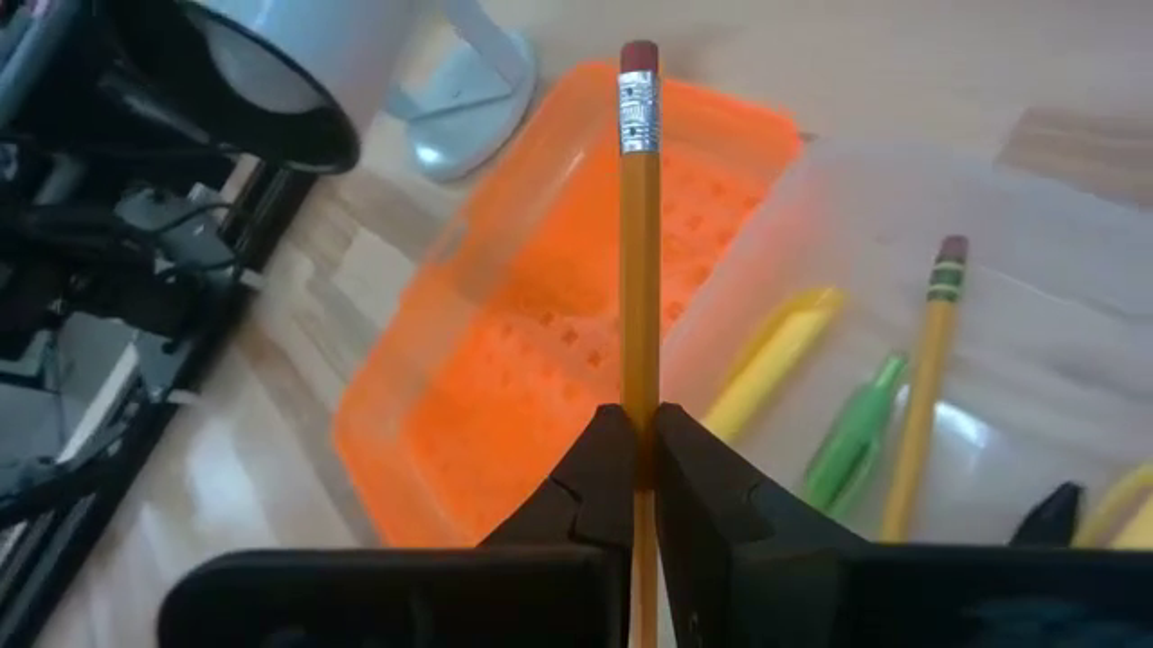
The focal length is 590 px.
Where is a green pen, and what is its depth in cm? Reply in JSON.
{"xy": [838, 470], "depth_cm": 16.8}
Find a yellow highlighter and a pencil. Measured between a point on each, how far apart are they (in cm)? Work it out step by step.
Yellow highlighter: pixel (789, 332), depth ≈ 18.7 cm
Pencil: pixel (946, 279), depth ≈ 17.2 cm
Difference in the image plane ≈ 4.5 cm
Depth difference = 18.7 - 17.2 = 1.5 cm
Total distance = √(difference in the image plane² + depth difference²) = √(4.5² + 1.5²) = 4.7 cm
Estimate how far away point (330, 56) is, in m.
0.232
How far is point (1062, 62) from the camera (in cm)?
18.3
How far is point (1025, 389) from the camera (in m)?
0.156
